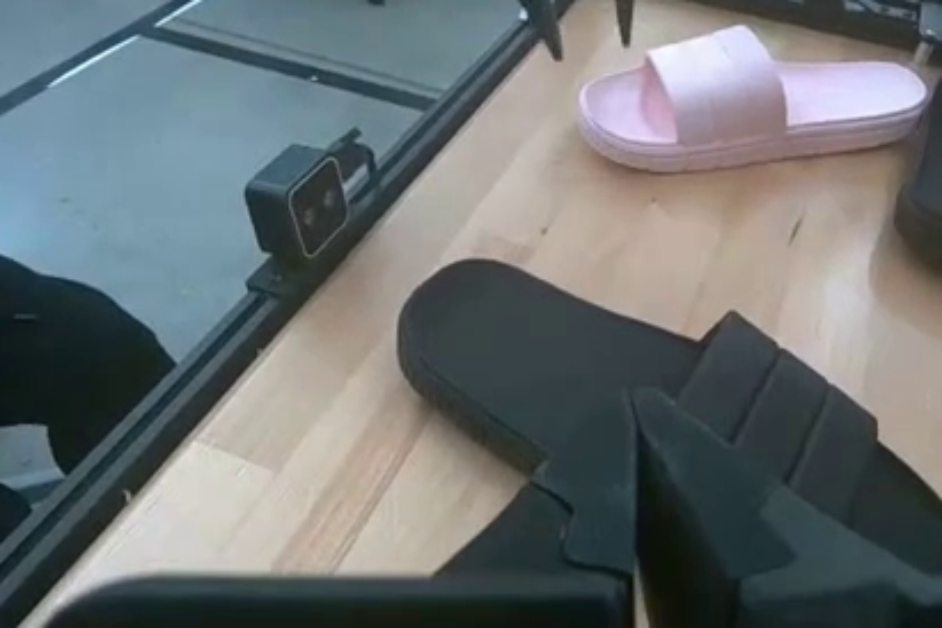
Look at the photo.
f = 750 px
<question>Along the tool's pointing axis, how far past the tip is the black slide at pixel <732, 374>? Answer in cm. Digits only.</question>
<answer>15.5</answer>
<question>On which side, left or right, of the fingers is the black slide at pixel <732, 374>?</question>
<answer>right</answer>
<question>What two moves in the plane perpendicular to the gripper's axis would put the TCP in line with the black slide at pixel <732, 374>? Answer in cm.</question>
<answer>5.1 right, then 6.5 down</answer>
